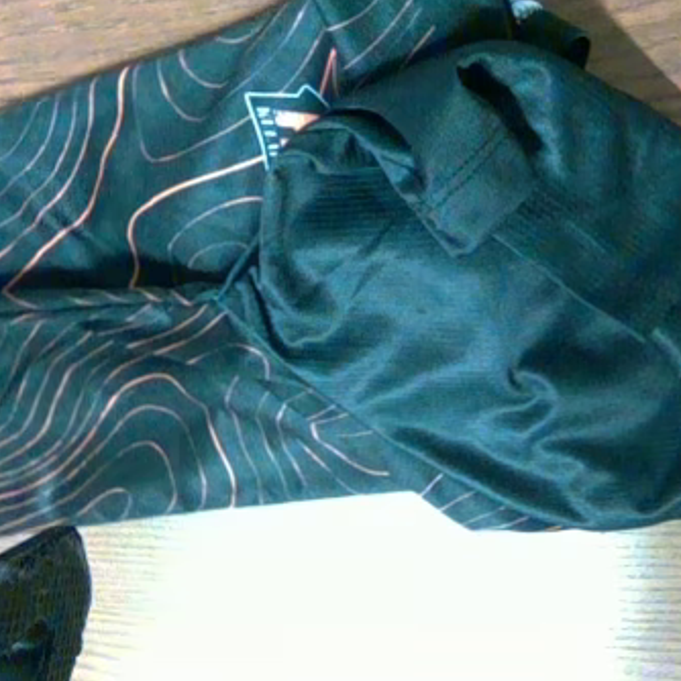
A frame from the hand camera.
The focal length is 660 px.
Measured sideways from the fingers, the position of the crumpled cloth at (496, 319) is 28 mm to the right.
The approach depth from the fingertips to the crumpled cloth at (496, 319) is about 124 mm.
